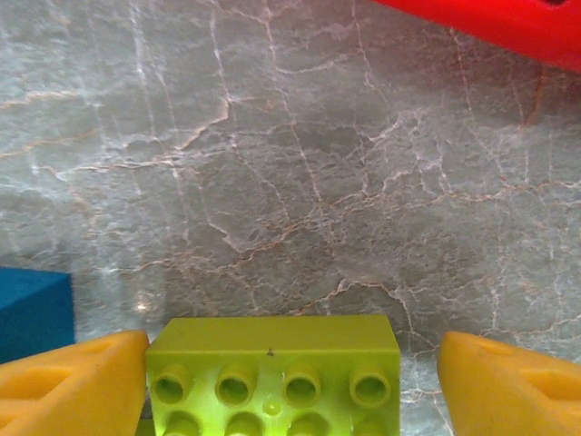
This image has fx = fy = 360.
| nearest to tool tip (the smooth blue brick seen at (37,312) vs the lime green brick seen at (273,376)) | The lime green brick. |
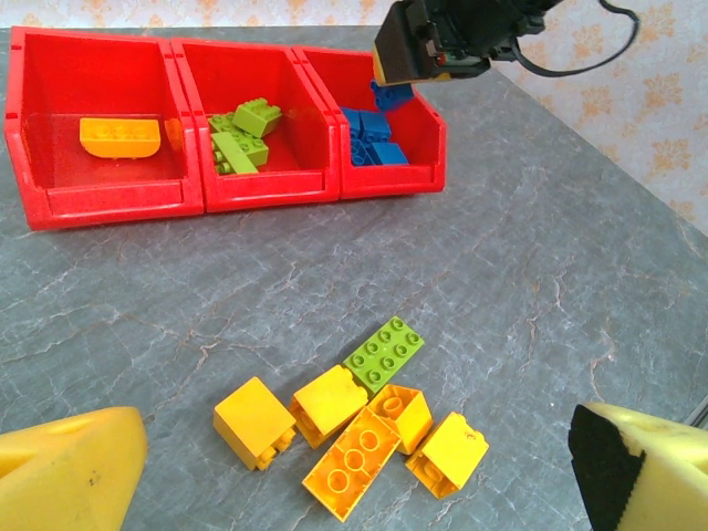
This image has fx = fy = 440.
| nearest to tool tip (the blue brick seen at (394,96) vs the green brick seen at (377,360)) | The green brick. |
